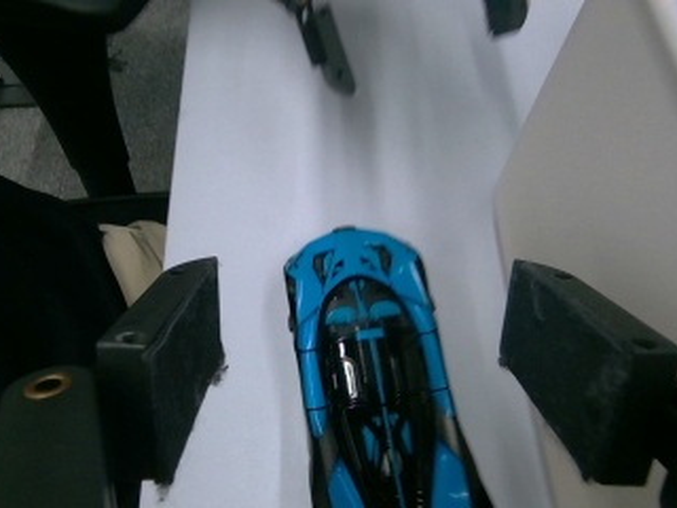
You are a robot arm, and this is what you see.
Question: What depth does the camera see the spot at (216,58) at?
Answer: 31.0 centimeters

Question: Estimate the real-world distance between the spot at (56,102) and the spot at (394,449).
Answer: 42.3 centimeters

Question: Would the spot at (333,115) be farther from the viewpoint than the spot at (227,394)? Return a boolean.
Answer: true

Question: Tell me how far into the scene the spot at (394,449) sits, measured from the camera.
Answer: 18.1 centimeters

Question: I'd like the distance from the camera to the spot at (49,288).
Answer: 30.2 centimeters

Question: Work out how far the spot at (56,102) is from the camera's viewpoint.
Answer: 40.9 centimeters

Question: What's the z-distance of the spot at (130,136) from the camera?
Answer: 115.1 centimeters

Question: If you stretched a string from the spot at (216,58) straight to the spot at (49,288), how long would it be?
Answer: 19.4 centimeters

